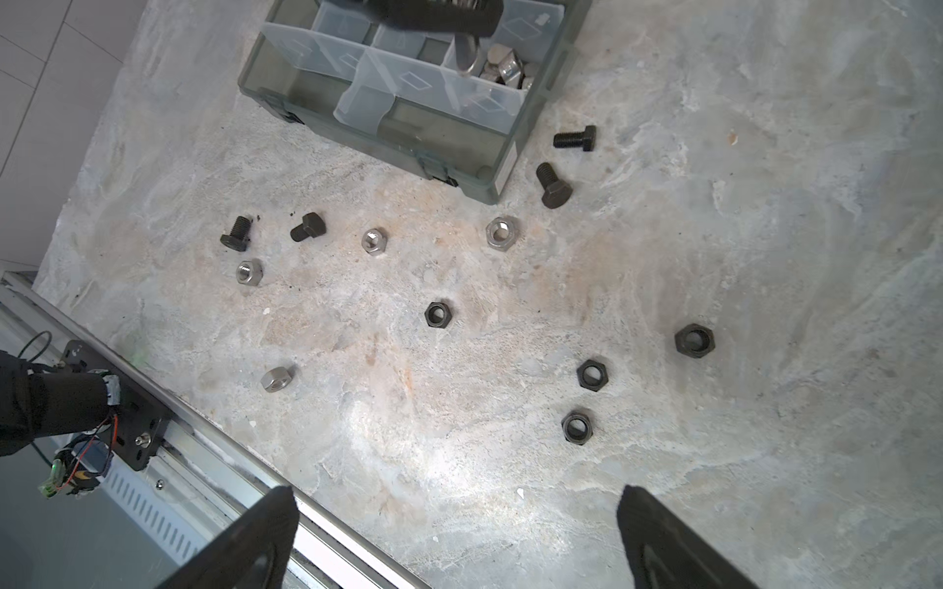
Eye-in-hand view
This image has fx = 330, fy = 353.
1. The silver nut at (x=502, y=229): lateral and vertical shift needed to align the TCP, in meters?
right by 0.046 metres; up by 0.020 metres
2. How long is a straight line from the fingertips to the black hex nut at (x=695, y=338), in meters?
around 0.233 metres
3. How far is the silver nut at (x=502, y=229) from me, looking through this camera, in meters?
around 0.294 metres
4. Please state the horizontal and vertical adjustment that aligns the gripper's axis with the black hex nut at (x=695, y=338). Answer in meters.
right by 0.179 metres; down by 0.034 metres
